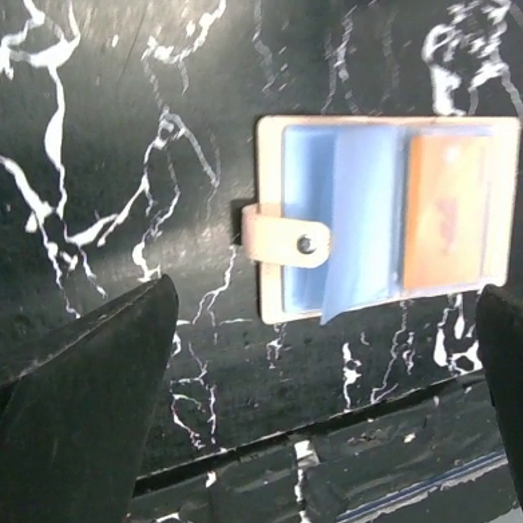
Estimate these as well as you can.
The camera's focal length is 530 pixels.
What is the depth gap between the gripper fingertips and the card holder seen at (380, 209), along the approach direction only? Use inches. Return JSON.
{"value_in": 4.0}
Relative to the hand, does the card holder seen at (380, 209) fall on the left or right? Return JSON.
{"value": "right"}
